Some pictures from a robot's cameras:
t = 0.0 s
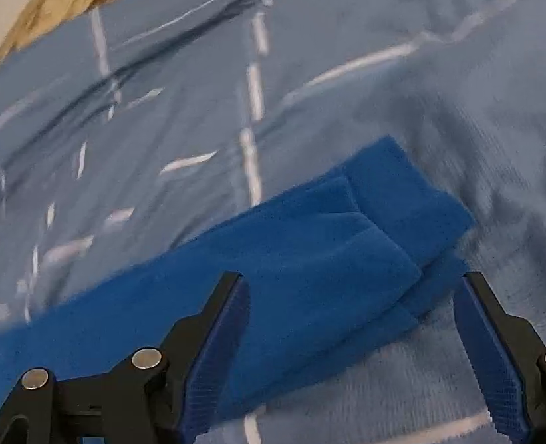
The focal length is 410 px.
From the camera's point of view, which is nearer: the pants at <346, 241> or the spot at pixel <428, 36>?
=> The pants at <346, 241>
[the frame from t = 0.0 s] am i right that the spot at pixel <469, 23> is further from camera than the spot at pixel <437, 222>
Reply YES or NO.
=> YES
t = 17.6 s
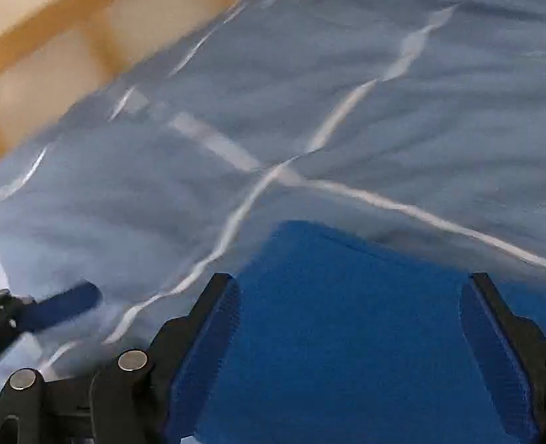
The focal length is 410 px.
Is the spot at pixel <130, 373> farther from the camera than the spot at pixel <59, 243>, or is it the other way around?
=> The spot at pixel <59, 243>
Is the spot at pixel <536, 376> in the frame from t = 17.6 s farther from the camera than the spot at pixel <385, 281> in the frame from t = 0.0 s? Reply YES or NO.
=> NO
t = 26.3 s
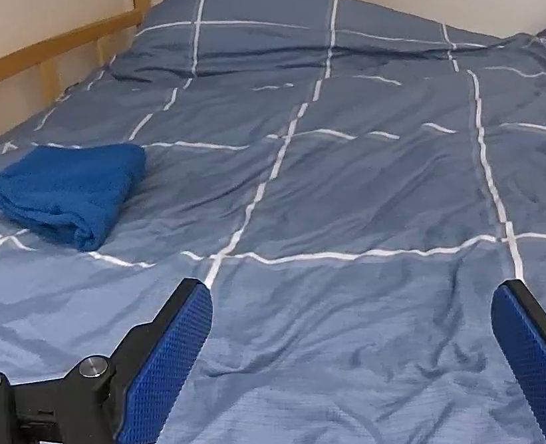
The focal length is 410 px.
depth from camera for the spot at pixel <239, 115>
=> Around 72.2 centimetres
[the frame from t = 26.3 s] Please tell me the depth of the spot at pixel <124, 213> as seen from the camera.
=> Around 53.8 centimetres
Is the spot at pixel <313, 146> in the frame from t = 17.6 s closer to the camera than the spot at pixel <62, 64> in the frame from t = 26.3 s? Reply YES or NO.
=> YES
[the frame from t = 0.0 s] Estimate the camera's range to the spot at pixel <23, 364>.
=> Around 34.0 centimetres
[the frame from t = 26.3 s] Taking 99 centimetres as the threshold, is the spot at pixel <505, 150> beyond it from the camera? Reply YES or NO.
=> NO
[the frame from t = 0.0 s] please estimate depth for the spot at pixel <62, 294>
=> Around 38.7 centimetres
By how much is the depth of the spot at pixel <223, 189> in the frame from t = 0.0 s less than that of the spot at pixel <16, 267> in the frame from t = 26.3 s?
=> 9.5 centimetres
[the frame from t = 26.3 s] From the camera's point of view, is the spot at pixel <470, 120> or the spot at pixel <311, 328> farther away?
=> The spot at pixel <470, 120>
